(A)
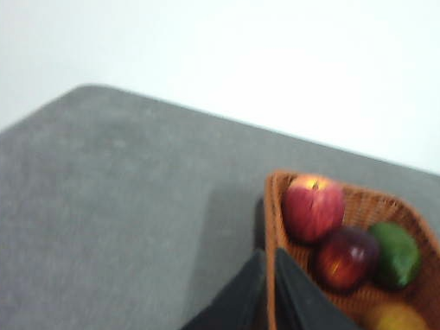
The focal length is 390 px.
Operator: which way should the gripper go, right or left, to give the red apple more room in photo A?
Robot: Left.
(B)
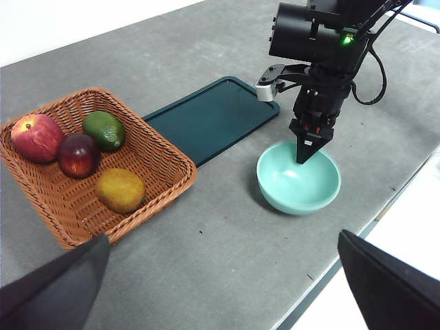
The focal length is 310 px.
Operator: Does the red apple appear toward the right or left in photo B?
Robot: Left.
